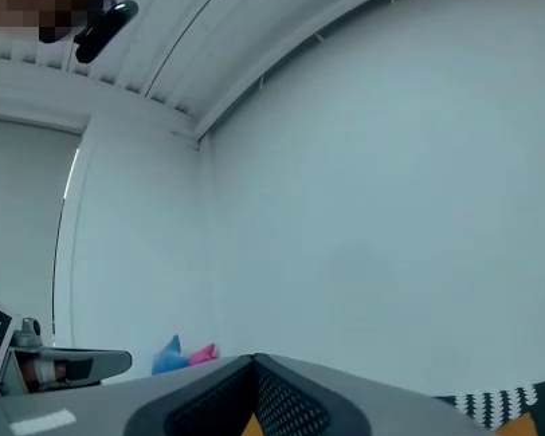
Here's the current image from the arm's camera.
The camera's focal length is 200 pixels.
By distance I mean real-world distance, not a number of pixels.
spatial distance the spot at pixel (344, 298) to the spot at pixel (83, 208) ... 154.7 cm.
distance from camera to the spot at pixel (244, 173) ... 142.1 cm.
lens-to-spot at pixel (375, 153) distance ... 86.2 cm.
